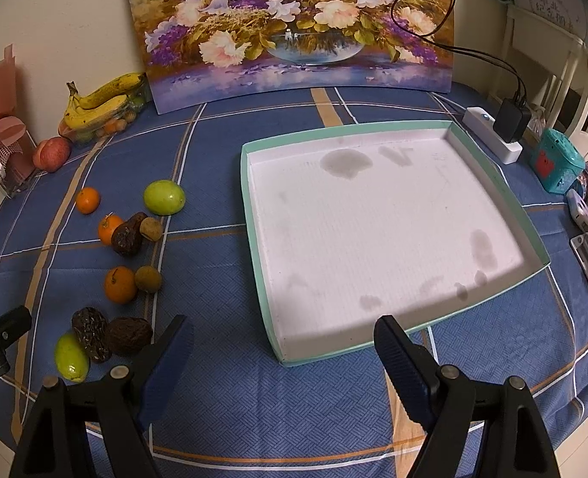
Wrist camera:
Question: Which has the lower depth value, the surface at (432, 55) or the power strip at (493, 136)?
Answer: power strip at (493, 136)

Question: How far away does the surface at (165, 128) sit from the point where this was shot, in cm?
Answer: 38.2

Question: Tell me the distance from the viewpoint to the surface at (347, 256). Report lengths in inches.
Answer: 9.1

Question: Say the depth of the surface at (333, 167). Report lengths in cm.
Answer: 29.2

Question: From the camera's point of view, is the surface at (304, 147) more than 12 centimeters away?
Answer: Yes

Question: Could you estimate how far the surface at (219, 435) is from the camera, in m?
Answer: 0.152

